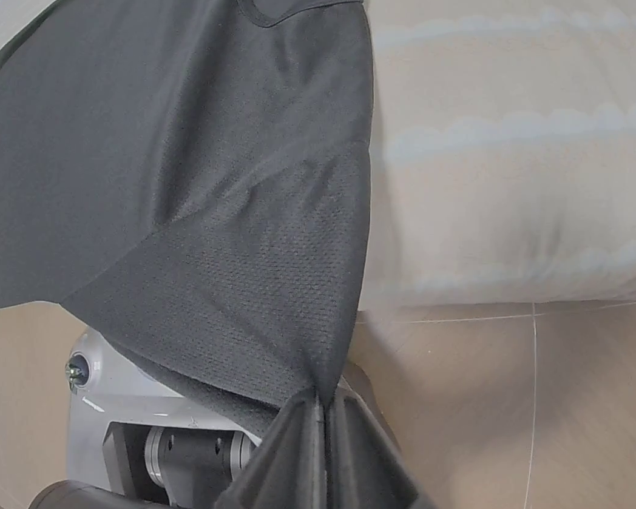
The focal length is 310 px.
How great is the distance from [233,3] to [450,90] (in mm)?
178

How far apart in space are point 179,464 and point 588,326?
0.702 metres

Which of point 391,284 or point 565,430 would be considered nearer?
point 391,284

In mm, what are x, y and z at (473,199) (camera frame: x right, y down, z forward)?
(75, -26, 140)

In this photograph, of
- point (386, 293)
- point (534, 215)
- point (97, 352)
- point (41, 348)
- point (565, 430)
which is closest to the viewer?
point (534, 215)

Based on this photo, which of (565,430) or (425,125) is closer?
(425,125)

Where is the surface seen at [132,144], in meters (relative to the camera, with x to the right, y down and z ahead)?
(-0.128, -0.074, 0.189)

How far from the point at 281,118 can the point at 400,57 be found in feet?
0.254

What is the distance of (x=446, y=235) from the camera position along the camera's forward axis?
0.146 m

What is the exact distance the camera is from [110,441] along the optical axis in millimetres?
367

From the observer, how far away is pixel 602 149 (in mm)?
125

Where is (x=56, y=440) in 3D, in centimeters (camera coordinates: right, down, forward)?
(-76.3, 56.1, 68.5)

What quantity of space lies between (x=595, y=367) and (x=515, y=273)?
53.3 cm

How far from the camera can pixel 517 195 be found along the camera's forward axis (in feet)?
0.444

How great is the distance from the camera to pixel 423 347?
53.5 centimetres

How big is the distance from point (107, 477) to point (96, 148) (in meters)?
0.460

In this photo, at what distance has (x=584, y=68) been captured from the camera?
130 millimetres

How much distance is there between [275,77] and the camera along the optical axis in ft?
0.557

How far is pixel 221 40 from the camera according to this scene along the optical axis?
0.602 ft

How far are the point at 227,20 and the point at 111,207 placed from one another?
0.159 meters

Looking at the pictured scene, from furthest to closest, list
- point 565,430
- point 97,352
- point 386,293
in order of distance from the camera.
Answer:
point 565,430 > point 97,352 > point 386,293

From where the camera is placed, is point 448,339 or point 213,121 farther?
point 448,339

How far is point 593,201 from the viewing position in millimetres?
128
